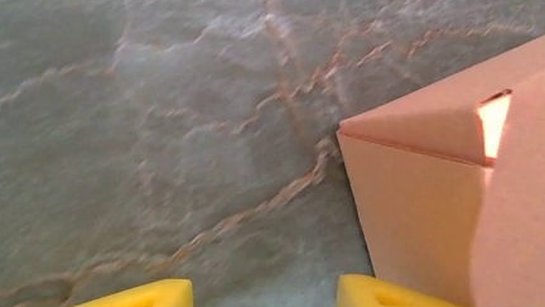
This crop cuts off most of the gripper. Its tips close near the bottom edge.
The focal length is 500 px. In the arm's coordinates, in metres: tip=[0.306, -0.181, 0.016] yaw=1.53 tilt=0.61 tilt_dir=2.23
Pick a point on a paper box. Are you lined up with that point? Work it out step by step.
Paper box: pixel (419, 154)
Where the gripper would land, going straight down: (250, 287)
Gap right in the picture ≈ 0.018 m
Gap up in the picture ≈ 0.028 m
Picture right, in the arm's axes = (cos(yaw), sin(yaw)) = (cos(1.53), sin(1.53)) = (0.041, 0.999)
Picture up, in the arm's axes = (-sin(yaw), cos(yaw)) = (-0.999, 0.041)
Move = gap right × picture right + gap up × picture up = 0.018 × (0.041, 0.999) + 0.028 × (-0.999, 0.041) = (-0.027, 0.019) m
Target = tip + move = (0.306, -0.181) + (-0.027, 0.019) = (0.279, -0.162) m
Distance to move = √((-0.027)² + 0.019²) = 0.033 m
Lined up (within 0.02 m)? 0.033 ≥ 0.02, so no
